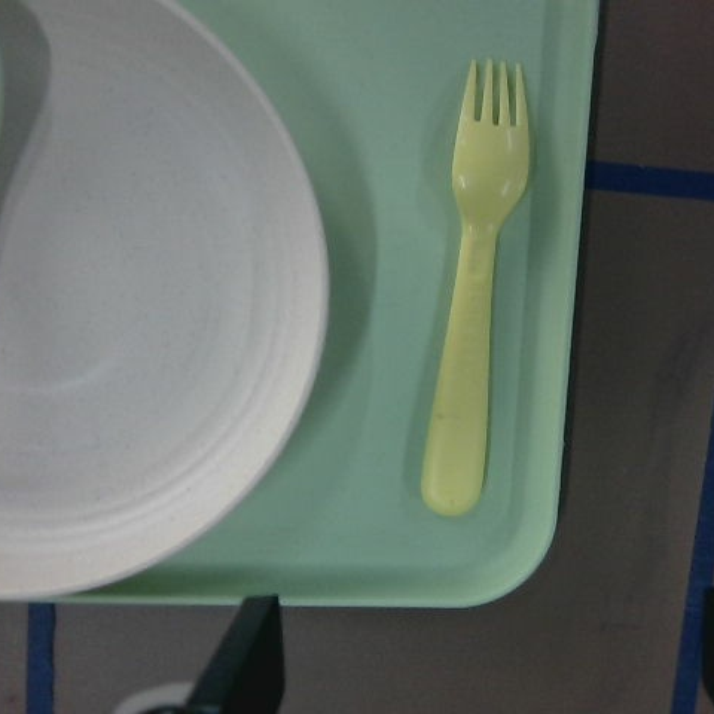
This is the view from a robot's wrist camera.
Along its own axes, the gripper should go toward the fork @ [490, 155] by 0.2 inches to the right and 4.6 inches up.
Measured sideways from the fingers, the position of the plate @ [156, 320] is 4.2 inches to the left.
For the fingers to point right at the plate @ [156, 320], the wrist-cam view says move up.
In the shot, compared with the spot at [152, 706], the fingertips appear higher.
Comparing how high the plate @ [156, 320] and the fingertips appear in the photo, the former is higher.
